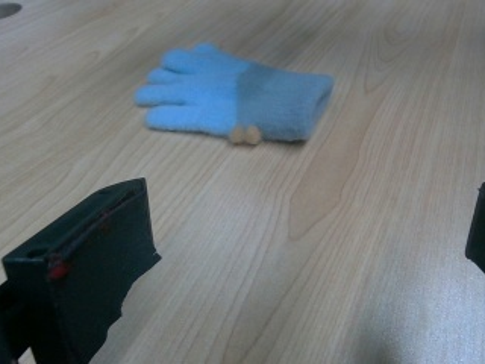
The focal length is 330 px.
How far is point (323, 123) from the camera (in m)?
0.205
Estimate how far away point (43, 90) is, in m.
0.238
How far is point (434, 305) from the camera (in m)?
0.128
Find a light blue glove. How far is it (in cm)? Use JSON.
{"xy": [215, 94], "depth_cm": 20.7}
